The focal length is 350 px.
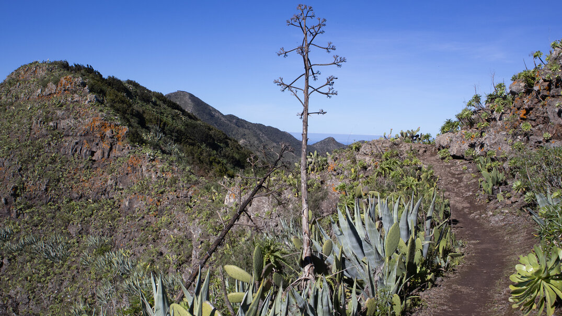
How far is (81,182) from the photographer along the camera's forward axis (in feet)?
56.1

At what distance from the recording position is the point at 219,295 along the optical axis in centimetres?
535

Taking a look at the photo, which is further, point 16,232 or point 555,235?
point 16,232

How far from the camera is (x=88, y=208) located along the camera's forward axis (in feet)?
53.3

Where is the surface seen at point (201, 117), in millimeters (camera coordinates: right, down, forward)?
(-12073, -6052, 52191)

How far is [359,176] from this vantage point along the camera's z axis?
1112cm

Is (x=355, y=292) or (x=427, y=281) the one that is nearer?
(x=355, y=292)

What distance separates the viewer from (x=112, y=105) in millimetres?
19620

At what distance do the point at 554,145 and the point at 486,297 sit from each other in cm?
689

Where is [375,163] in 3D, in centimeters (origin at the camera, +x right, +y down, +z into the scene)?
(319, 18, 1186)

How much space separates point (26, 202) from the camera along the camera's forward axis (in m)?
17.4

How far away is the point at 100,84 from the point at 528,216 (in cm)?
2294

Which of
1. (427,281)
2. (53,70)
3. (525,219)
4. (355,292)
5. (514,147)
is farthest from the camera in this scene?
(53,70)

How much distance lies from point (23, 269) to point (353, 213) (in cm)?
1492

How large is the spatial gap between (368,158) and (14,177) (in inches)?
712

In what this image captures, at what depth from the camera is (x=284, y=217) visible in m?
9.92

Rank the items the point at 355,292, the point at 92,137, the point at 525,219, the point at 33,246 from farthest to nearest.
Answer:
the point at 92,137 > the point at 33,246 > the point at 525,219 > the point at 355,292

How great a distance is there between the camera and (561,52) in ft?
36.0

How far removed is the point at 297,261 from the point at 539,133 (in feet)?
31.6

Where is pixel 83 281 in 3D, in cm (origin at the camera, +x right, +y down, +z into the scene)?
(-743, 465, 1300)

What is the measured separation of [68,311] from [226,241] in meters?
6.19

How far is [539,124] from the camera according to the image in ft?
36.0

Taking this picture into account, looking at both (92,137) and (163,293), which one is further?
(92,137)
